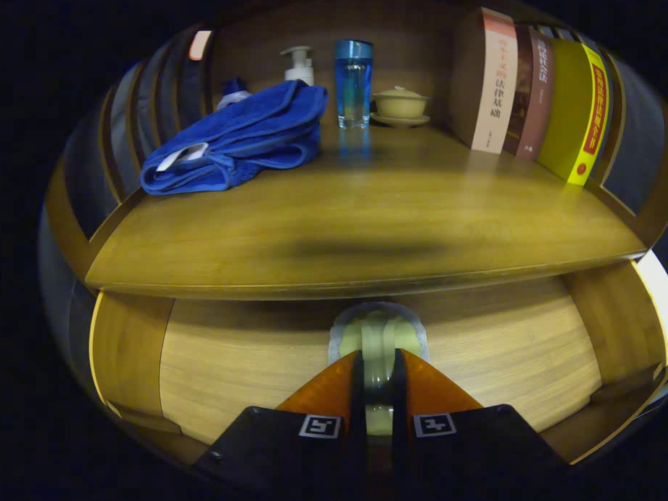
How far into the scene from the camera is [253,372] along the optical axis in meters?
0.18

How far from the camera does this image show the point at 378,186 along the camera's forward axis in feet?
0.50

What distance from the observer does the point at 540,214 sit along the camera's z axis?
0.12 metres

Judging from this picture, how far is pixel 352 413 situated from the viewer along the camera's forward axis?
0.229 ft

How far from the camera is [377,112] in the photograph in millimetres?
292

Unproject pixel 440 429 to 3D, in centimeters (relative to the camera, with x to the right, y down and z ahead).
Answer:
(3.0, 6.5, 4.7)

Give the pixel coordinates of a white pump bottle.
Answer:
(299, 63)

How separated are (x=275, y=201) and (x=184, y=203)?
9.8 cm

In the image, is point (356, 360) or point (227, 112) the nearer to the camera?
point (356, 360)

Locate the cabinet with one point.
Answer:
(126, 345)

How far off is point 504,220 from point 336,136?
0.24m

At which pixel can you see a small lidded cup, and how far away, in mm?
(400,103), 252 mm

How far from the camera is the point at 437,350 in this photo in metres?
0.18

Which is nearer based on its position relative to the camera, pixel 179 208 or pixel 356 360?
pixel 356 360

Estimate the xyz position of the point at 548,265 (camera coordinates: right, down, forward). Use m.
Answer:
(0.112, 0.008, 0.086)

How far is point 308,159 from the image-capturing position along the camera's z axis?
192 millimetres

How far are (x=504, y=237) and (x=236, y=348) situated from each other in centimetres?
24.0

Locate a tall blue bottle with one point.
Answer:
(352,81)

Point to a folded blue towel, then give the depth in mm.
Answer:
[237,139], 159 mm

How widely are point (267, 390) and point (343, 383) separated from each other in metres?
0.12

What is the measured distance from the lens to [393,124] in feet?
0.94

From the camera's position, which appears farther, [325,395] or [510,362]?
[510,362]

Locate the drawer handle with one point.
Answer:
(379, 330)
